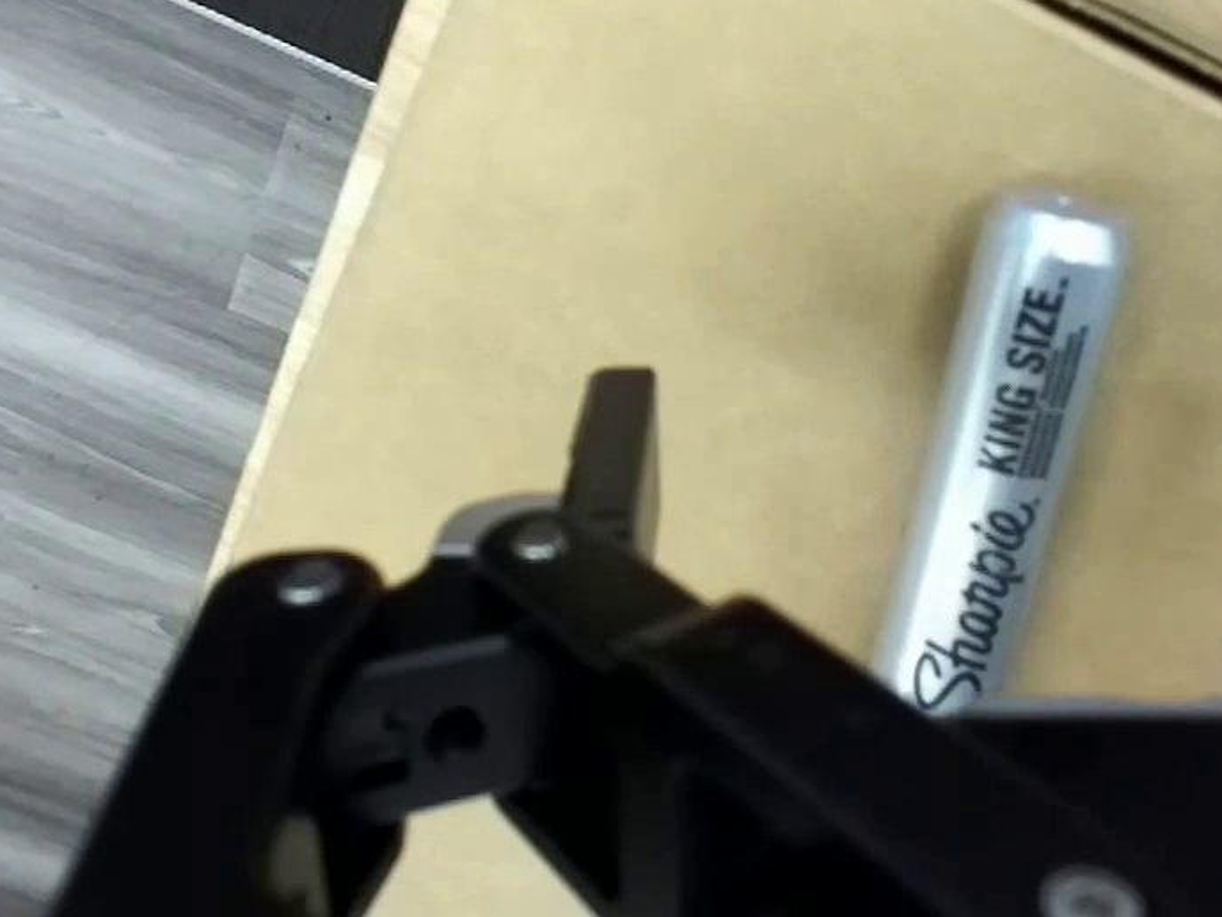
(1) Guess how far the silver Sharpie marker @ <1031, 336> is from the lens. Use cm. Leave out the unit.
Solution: 17.8
